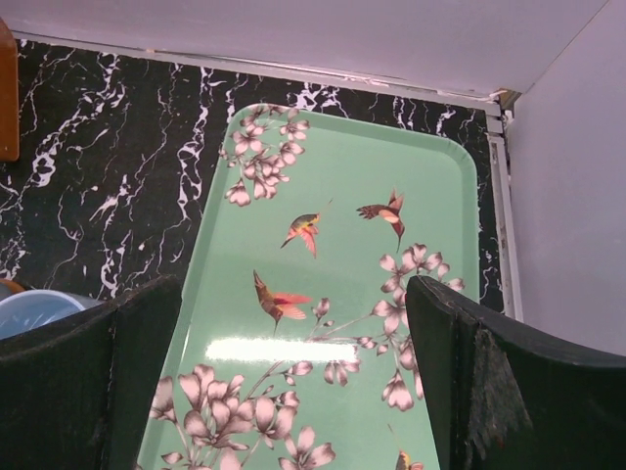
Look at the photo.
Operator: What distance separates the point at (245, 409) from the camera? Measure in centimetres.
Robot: roughly 36.1 cm
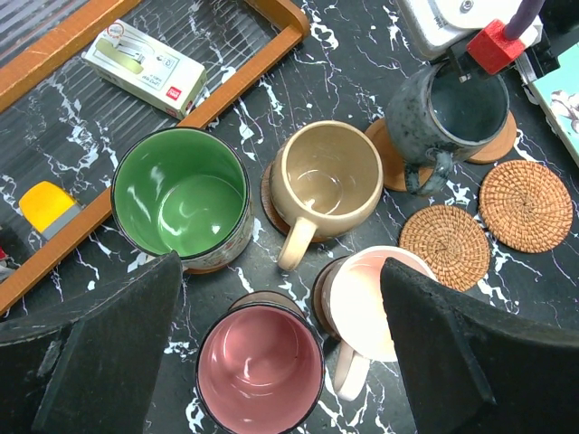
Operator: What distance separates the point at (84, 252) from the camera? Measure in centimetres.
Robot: roughly 36.4 cm
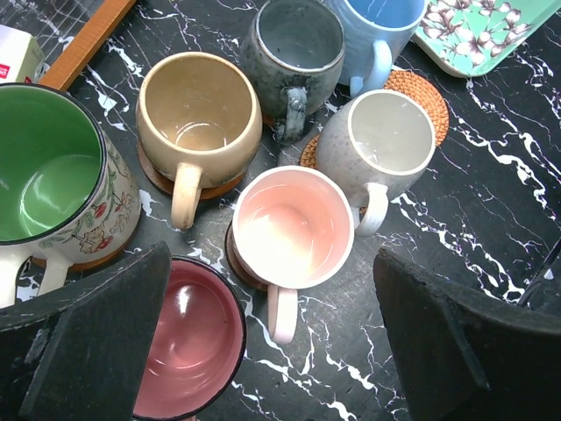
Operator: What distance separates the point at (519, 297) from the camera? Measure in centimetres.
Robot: roughly 36.7 cm
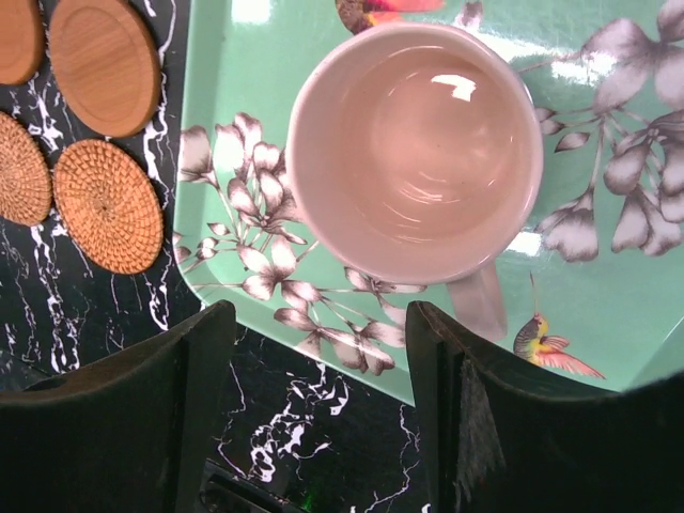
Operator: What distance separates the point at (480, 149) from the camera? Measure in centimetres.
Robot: roughly 21.3 cm
